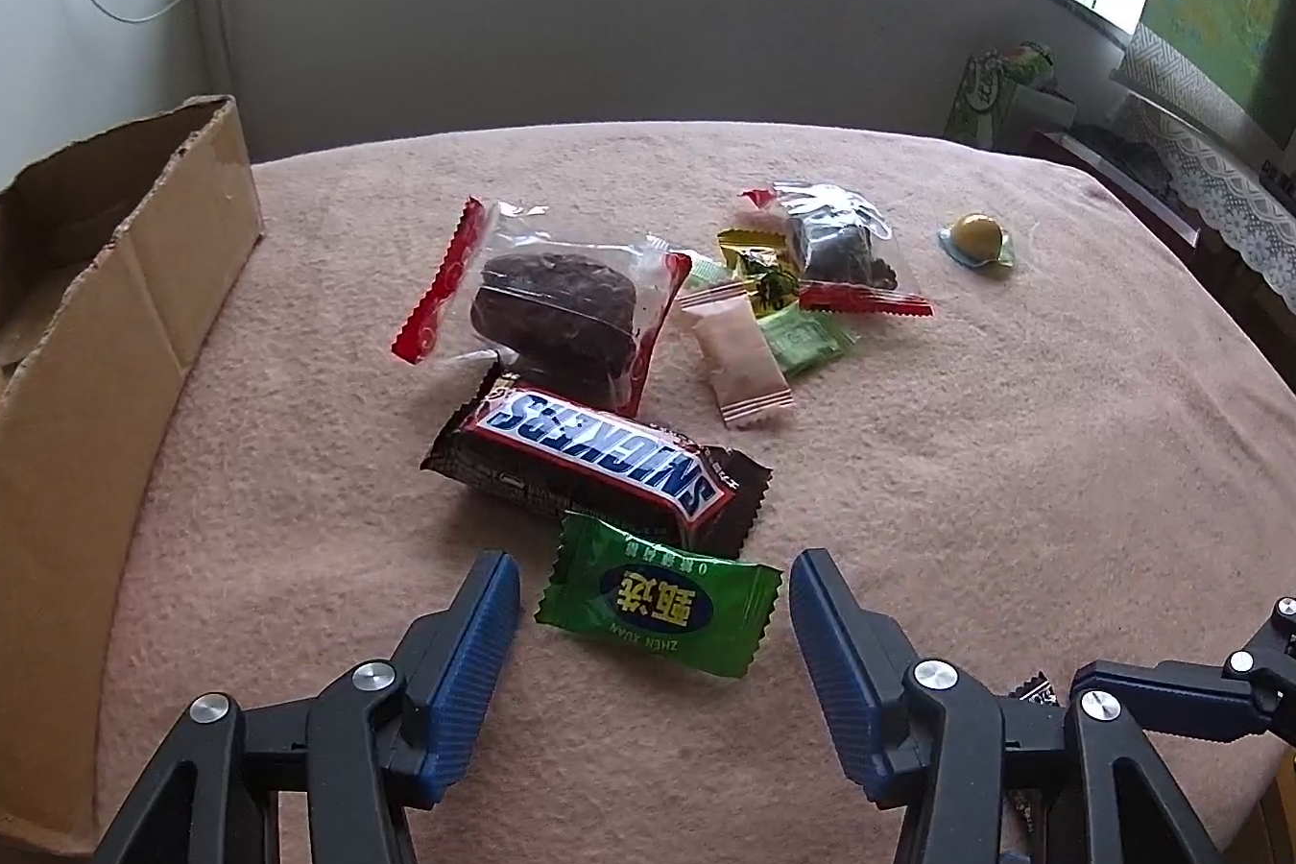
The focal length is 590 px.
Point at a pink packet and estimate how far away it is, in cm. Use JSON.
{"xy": [743, 372], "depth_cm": 16.9}
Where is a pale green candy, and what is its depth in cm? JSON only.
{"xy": [810, 338], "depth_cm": 18.7}
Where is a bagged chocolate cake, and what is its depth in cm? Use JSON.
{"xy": [556, 309], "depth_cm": 14.7}
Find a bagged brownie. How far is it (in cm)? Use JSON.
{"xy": [834, 242], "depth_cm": 19.6}
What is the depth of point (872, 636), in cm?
8.6
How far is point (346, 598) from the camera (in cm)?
11.5
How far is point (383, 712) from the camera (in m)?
0.069
